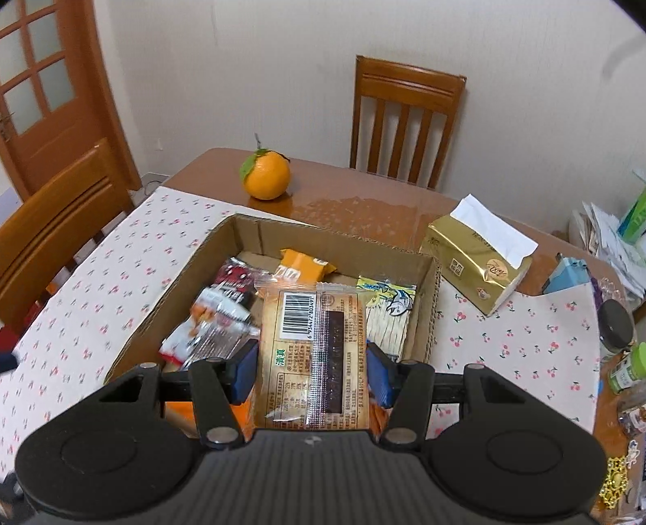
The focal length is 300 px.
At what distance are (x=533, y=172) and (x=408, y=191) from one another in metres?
0.795

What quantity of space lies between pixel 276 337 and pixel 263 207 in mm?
367

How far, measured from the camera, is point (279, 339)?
0.133 metres

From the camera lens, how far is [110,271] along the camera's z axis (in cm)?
37.6

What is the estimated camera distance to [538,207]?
988 mm

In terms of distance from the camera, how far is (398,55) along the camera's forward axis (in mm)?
840

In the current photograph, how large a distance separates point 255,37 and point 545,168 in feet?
4.029

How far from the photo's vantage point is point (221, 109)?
4.117 feet

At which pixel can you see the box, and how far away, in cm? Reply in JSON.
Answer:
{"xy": [164, 302], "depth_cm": 26.3}

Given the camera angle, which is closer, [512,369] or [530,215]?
[512,369]

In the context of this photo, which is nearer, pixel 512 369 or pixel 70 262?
pixel 512 369

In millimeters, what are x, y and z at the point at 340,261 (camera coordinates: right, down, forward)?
(20, -1, 348)

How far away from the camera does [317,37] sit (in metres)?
0.879

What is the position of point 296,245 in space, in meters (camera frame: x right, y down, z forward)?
(-0.031, -0.020, 0.353)

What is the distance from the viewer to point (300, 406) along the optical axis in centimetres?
11.6

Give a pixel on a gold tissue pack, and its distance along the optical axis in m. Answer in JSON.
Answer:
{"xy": [477, 263], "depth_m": 0.323}

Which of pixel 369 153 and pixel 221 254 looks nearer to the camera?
pixel 221 254

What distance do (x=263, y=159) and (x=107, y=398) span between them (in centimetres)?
42.8

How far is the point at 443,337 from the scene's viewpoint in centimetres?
32.0
